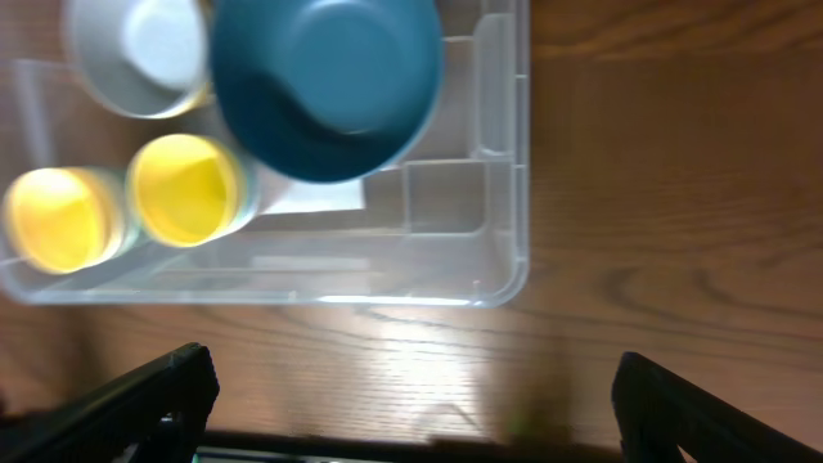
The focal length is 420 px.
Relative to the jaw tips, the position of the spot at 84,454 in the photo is lower.
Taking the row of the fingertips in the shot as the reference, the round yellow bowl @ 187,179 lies above it.
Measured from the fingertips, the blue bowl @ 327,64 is 316 mm away.
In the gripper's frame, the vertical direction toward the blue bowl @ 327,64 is up.
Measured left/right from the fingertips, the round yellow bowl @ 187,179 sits 156 mm to the left.
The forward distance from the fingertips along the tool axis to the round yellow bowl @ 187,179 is 207 mm.
